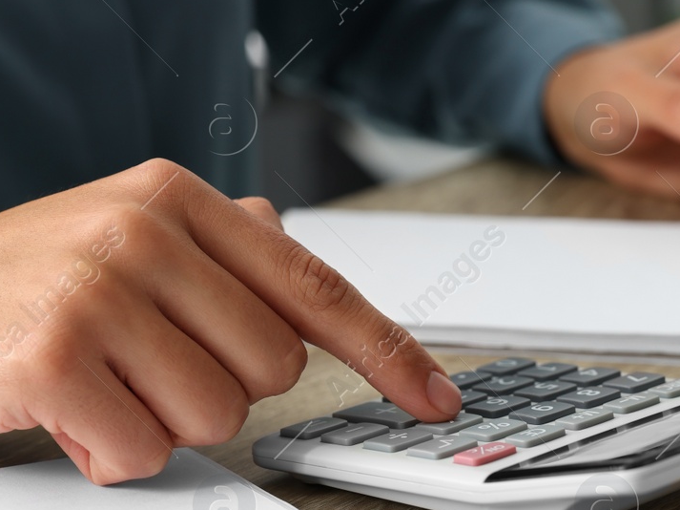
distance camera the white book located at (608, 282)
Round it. About 63 cm.
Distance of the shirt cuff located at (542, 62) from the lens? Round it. About 85 cm.
